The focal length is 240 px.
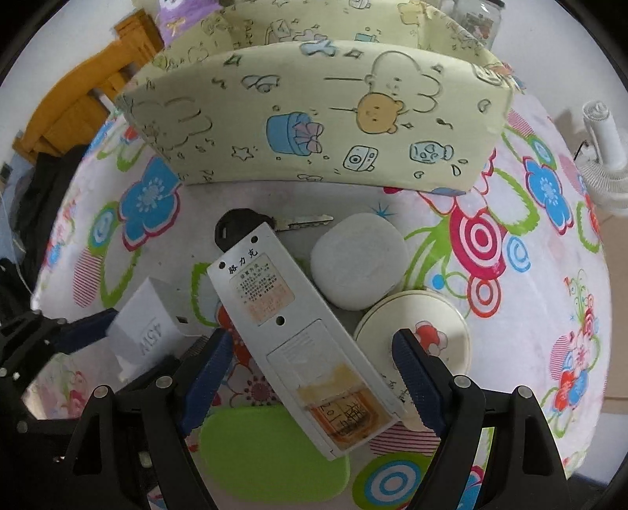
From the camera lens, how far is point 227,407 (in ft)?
0.405

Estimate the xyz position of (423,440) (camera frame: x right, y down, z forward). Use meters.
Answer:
(0.068, 0.106, 0.109)

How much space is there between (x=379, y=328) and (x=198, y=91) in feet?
0.483

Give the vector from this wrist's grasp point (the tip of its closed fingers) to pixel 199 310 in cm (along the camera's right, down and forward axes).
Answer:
(-7.3, -1.0, 1.0)

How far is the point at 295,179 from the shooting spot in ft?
0.495

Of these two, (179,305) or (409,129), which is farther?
(179,305)

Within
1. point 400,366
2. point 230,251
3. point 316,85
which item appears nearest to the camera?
point 316,85

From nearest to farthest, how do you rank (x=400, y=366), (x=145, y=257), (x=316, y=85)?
(x=316, y=85), (x=400, y=366), (x=145, y=257)

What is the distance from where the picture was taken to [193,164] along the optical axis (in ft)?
0.440

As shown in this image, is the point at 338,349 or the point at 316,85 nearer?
the point at 316,85

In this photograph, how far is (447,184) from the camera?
0.409 feet

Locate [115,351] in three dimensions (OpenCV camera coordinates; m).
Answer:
(-0.125, 0.053, 0.108)

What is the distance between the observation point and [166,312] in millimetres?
114

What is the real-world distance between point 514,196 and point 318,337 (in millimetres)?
193

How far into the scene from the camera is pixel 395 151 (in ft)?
0.357

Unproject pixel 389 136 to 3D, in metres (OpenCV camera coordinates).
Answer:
(0.037, -0.063, 0.099)

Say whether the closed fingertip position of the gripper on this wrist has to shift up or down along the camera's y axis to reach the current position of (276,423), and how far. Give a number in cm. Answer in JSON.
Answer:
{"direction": "down", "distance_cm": 5.1}

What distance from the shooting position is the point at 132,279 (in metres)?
0.150

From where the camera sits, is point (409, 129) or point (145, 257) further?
point (145, 257)

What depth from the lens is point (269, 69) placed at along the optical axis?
6.9cm

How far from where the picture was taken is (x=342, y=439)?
8.8 centimetres

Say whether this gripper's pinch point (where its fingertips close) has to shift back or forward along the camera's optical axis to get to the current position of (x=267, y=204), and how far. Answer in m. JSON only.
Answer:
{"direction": "forward", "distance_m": 0.024}

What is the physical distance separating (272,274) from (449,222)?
118 mm

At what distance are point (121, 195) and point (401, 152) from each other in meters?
0.241

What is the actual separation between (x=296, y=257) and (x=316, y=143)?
0.066 metres

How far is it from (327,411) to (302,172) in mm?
130

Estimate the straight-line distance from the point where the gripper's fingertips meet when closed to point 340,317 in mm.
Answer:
18
